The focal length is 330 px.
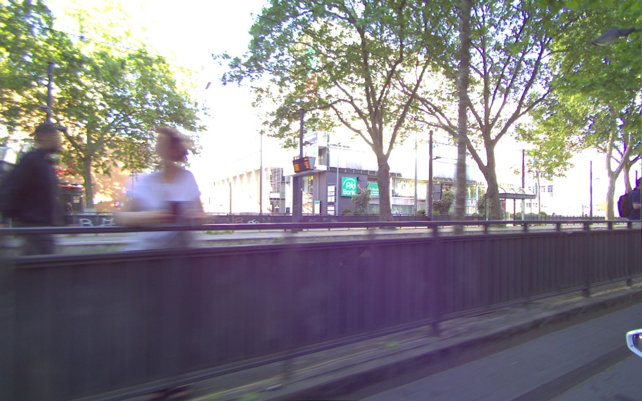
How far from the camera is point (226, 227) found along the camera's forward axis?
6.34 feet

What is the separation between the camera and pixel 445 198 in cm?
4542

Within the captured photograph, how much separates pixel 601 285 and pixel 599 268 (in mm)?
698

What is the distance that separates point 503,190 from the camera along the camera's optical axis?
25822 mm

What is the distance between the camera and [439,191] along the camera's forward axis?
138 ft

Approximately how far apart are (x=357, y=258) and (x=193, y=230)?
7340mm

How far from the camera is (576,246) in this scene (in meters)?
4.27

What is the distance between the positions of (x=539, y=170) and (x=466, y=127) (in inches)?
1251

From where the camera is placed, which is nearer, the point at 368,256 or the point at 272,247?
the point at 368,256

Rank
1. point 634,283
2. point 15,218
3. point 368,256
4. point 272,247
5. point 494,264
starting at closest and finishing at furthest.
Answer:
point 15,218
point 494,264
point 634,283
point 368,256
point 272,247

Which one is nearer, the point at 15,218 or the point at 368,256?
the point at 15,218

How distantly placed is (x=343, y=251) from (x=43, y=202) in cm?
769

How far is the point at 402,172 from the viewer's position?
52.2m

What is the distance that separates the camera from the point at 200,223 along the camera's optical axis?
1.76 meters

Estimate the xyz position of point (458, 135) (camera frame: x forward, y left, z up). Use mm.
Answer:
(3862, -1580, 761)

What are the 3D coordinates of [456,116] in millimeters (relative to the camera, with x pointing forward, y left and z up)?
(3848, -1553, 971)

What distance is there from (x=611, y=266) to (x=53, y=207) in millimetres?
6982

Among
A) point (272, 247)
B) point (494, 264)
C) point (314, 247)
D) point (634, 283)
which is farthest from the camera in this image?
point (314, 247)

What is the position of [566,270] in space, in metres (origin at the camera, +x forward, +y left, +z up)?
(4.13, -3.04, -0.81)

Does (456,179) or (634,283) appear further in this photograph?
(634,283)

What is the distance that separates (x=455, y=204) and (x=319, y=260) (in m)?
5.52

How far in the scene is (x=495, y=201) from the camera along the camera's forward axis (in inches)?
948

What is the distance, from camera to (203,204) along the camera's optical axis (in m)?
2.02
